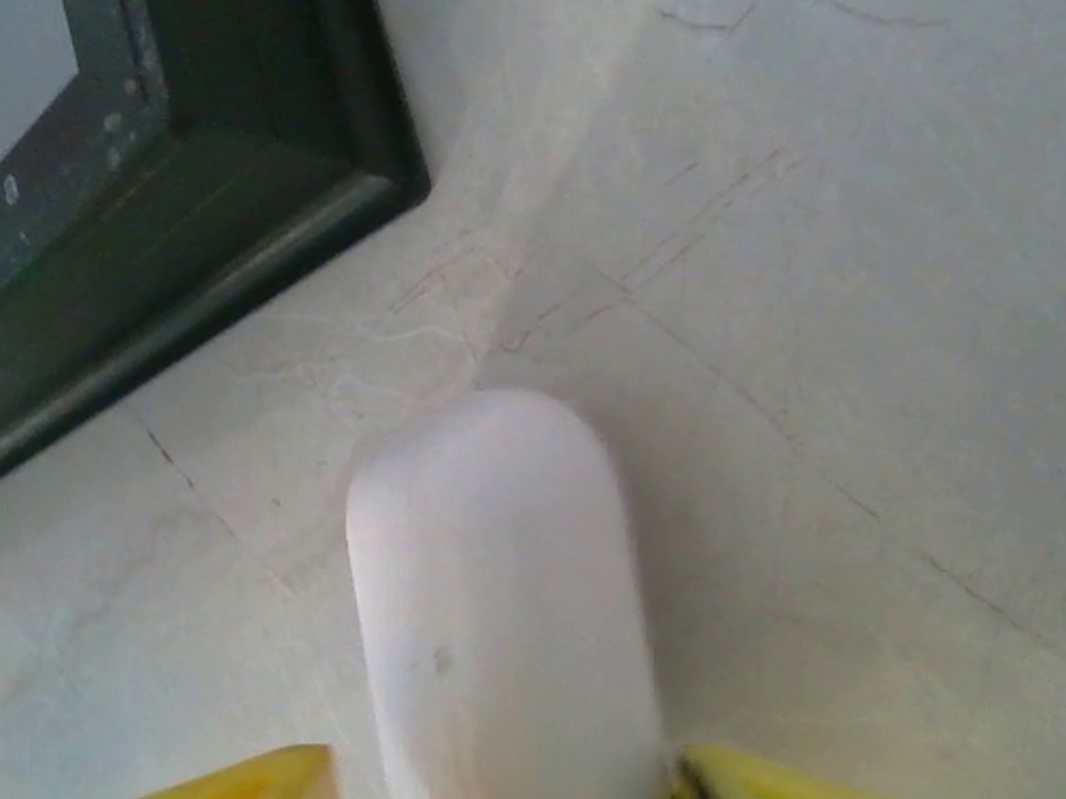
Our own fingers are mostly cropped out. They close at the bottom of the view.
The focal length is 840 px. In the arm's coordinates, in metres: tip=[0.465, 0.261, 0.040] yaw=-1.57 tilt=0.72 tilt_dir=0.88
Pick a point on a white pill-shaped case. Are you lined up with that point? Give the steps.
White pill-shaped case: pixel (497, 642)
Where the gripper would land if it went straight down: (504, 789)
Offset right in the picture ≈ 0.002 m
Offset up in the picture ≈ 0.018 m
Picture right, in the arm's axes = (cos(yaw), sin(yaw)) = (cos(-1.57), sin(-1.57)) = (0.001, -1.000)
Picture up, in the arm's axes = (-sin(yaw), cos(yaw)) = (1.000, 0.001)
Move = offset right × picture right + offset up × picture up = 0.002 × (0.001, -1.000) + 0.018 × (1.000, 0.001) = (0.018, -0.002) m
New position = tip + move = (0.465, 0.261) + (0.018, -0.002) = (0.483, 0.259) m
Length of the move = √(0.018² + (-0.002)²) = 0.018 m
Lined up (within 0.02 m)? 0.018 < 0.02, so yes
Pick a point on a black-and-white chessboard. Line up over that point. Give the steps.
Black-and-white chessboard: pixel (35, 217)
Where the gripper would land if it went straight down: (504, 789)
Offset right in the picture ≈ -0.059 m
Offset up in the picture ≈ 0.069 m
Picture right, in the arm's axes = (cos(yaw), sin(yaw)) = (cos(-1.57), sin(-1.57)) = (0.001, -1.000)
Picture up, in the arm's axes = (-sin(yaw), cos(yaw)) = (1.000, 0.001)
Move = offset right × picture right + offset up × picture up = -0.059 × (0.001, -1.000) + 0.069 × (1.000, 0.001) = (0.069, 0.059) m
New position = tip + move = (0.465, 0.261) + (0.069, 0.059) = (0.534, 0.320) m
Length of the move = √(0.069² + 0.059²) = 0.091 m
Lined up before the move (within 0.02 m)? 0.091 ≥ 0.02, so no
